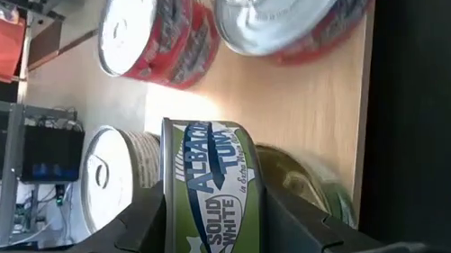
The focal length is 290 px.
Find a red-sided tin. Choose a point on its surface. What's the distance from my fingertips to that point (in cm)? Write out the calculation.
Where the fingertips would meet: at (214, 195), depth ≈ 11.0 cm
Red-sided tin: at (158, 31), depth ≈ 19.1 cm
Forward = object depth − fingertip depth = 19.1 − 11.0 = 8.1 cm
Right of the fingertips ≈ -2.9 cm
Down from the fingertips ≈ -9.3 cm
Distance = √(forward² + right² + down²) = √(8.1² + (-2.9)² + (-9.3)²) = 12.7 cm
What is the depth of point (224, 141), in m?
0.104
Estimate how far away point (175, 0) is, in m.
0.195
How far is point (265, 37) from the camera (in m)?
0.156
